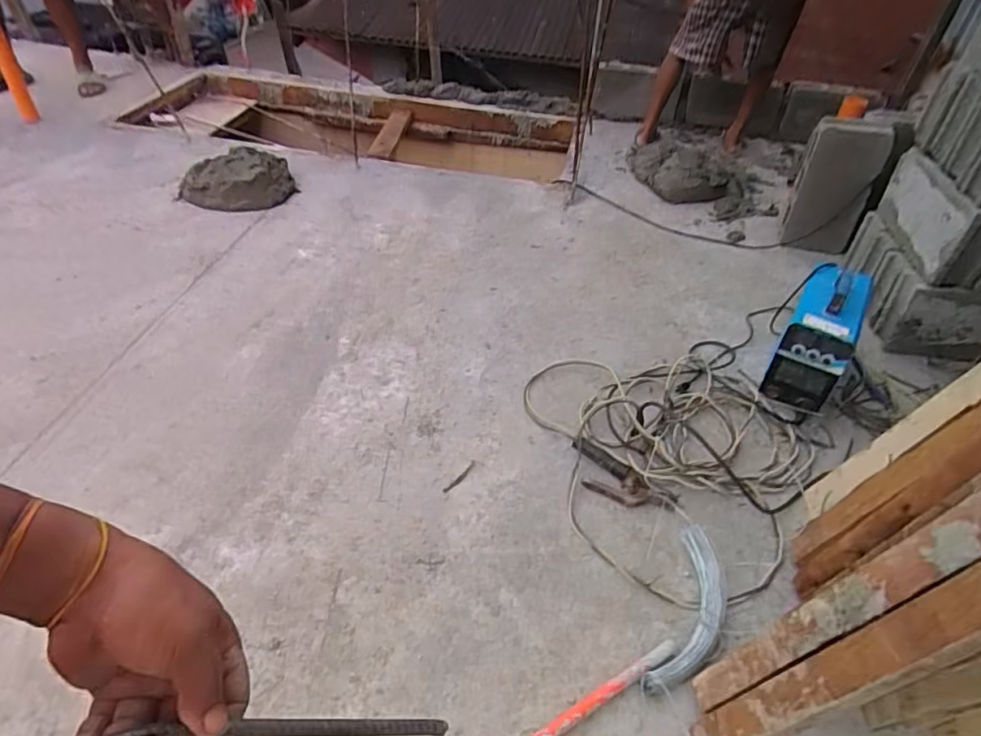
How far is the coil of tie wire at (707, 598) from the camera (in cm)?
99.5
